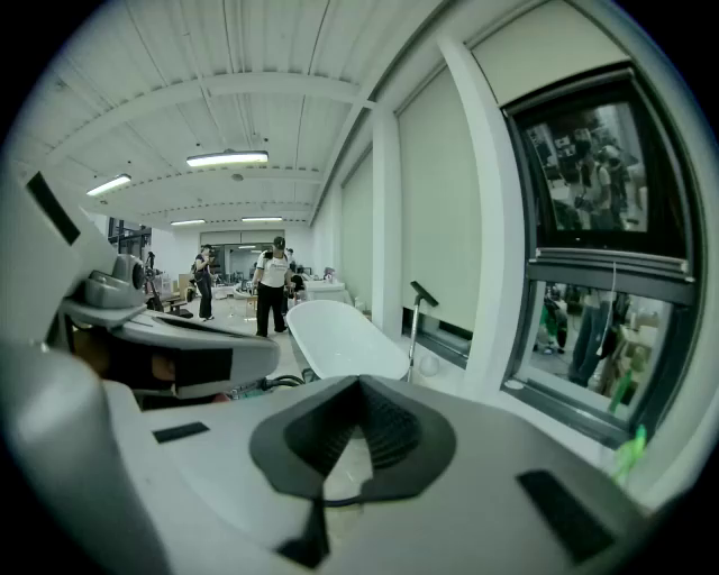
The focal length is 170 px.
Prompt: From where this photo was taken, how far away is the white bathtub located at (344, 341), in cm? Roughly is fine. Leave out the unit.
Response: 155

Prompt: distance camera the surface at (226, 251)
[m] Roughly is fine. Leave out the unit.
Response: 4.40

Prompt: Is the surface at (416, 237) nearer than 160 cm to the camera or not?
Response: yes

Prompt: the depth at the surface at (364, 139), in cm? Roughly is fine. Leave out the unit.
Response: 163

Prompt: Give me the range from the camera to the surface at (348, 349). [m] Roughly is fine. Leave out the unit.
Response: 1.50

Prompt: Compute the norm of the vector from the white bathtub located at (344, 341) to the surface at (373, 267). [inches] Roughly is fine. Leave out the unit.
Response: 29

